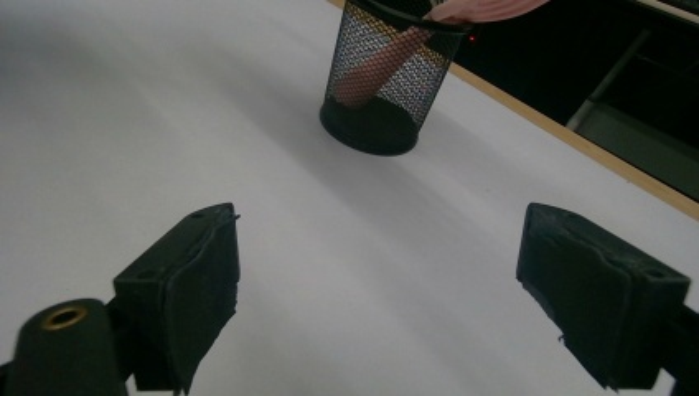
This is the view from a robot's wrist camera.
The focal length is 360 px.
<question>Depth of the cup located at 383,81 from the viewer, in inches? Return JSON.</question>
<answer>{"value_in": 9.3}</answer>
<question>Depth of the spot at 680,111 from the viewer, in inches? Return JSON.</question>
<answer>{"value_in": 51.0}</answer>
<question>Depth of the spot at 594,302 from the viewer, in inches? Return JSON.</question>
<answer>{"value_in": 2.7}</answer>
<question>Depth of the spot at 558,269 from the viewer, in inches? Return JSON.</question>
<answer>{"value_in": 3.1}</answer>
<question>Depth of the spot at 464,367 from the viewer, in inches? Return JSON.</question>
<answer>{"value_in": 6.4}</answer>
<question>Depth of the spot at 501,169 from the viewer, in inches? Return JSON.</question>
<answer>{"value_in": 11.8}</answer>
